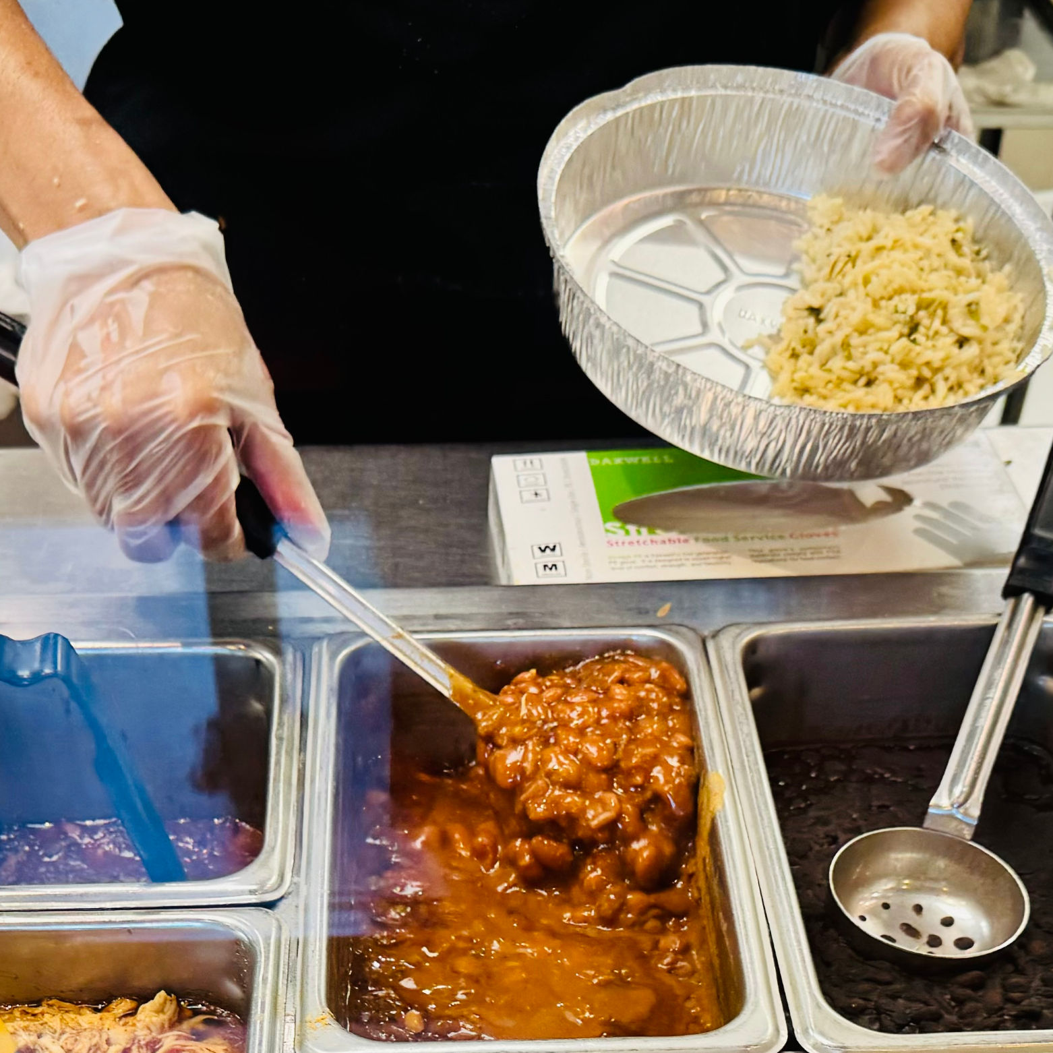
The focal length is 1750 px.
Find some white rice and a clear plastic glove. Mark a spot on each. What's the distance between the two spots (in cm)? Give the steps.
White rice: pixel (892, 314), depth ≈ 78.4 cm
Clear plastic glove: pixel (156, 385), depth ≈ 68.6 cm
Difference in the image plane ≈ 31.1 cm
Depth difference = 78.4 − 68.6 = 9.8 cm
Straight-line distance = √(difference in the image plane² + depth difference²) = √(31.1² + 9.8²) = 32.6 cm
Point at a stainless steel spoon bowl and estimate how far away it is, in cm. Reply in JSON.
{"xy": [931, 898], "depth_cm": 73.5}
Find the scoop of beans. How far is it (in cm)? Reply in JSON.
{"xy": [596, 762], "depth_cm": 72.9}
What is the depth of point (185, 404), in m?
0.686
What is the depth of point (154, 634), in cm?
77.3
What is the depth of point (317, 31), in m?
0.877
